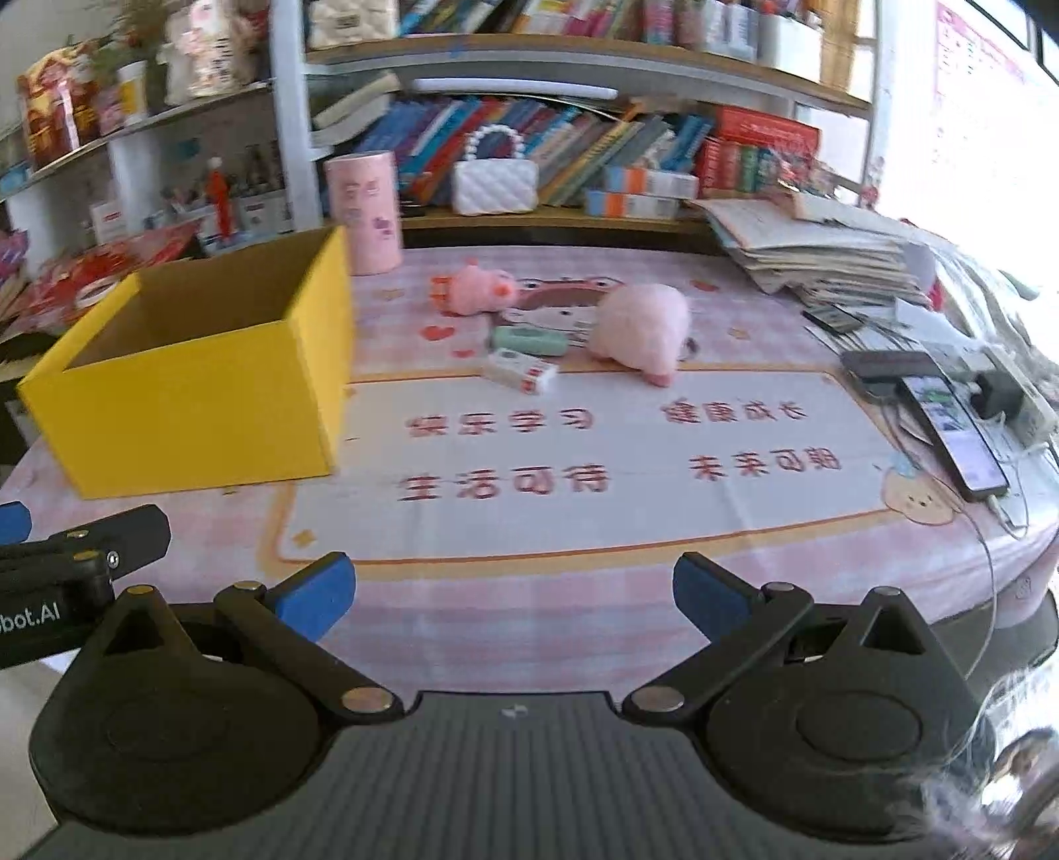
In reality, the pink plush at column 641, row 329 is 0.077 metres wide.
The distance from the camera to the pink plush at column 641, row 329 is 0.381 metres.
The estimated depth of the cardboard box at column 207, row 371 from the camera is 0.252 metres.
The estimated depth of the white quilted handbag at column 487, row 186 from the camera is 0.661 metres.
